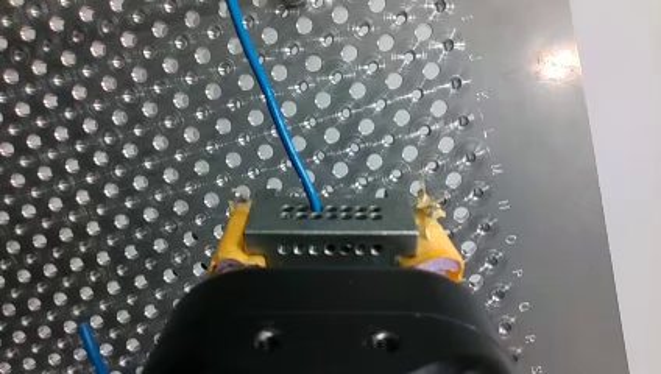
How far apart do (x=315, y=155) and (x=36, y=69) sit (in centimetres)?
17.6

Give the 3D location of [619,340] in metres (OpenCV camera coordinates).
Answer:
(0.163, 0.083, 0.262)

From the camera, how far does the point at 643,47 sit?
24.7cm

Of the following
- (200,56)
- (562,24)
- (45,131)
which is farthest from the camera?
(45,131)

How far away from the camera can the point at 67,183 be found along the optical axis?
29.3cm

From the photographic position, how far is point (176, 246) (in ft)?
0.949

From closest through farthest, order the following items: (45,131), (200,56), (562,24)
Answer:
(562,24) < (200,56) < (45,131)

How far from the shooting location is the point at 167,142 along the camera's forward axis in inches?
10.93

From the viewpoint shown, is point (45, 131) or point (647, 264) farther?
point (45, 131)

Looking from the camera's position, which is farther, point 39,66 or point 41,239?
point 41,239

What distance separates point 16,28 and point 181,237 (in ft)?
0.519

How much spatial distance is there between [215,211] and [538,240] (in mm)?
186

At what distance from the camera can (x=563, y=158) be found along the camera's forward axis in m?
0.249

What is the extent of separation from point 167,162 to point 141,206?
0.033 metres

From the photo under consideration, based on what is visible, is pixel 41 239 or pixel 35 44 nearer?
pixel 35 44

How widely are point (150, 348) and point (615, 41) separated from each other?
327 mm

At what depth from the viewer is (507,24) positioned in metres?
0.241

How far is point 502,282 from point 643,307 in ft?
0.278

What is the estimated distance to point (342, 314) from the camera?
7.9cm

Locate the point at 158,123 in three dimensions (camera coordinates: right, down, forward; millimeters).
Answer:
(-101, -41, 276)

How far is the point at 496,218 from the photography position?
259mm

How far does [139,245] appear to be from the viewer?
0.293 meters

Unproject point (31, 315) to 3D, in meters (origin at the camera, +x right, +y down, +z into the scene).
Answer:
(-0.199, 0.082, 0.313)
